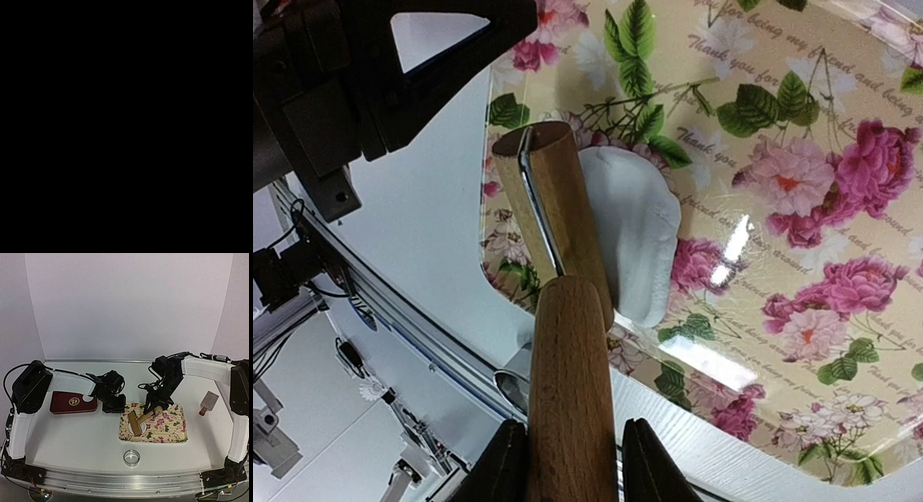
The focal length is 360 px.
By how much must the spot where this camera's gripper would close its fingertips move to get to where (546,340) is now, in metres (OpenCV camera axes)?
(-0.013, -0.024, 0.016)

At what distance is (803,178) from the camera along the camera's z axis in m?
0.113

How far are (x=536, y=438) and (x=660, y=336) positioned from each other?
12.5cm

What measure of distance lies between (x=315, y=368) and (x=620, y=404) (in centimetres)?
152.3

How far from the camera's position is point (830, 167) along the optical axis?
10.5 cm

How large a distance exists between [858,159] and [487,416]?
0.445 meters

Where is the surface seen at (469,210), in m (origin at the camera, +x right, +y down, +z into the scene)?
(-0.073, -0.027, 0.230)

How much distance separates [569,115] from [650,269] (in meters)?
0.078

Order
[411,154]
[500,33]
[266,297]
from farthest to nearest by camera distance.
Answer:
[266,297]
[411,154]
[500,33]

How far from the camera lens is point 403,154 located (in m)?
0.239

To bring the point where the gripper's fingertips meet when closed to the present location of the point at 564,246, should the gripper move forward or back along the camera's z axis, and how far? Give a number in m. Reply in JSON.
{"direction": "forward", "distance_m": 0.039}

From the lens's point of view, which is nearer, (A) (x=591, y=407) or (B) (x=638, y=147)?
(A) (x=591, y=407)

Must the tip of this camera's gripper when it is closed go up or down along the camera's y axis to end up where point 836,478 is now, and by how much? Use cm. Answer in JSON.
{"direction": "down", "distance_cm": 9.5}

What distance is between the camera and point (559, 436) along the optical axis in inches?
3.26

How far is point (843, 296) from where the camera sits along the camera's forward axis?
0.124 meters

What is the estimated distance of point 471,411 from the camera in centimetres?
42.9

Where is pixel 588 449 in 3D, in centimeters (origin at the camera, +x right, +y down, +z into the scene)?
(0.2, 4.9, 8.1)

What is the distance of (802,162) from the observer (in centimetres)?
11.1

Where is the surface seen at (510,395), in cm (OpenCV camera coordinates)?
(-5.8, 11.9, 27.8)

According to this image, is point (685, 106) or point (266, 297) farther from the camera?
point (266, 297)

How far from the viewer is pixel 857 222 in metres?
0.108

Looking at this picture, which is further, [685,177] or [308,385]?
[308,385]

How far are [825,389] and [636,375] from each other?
110mm

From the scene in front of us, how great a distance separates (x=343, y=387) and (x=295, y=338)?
0.337 m

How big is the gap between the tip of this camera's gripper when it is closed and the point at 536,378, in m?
0.022

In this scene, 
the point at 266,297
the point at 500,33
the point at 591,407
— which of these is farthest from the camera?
the point at 266,297

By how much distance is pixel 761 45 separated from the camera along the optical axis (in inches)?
3.87
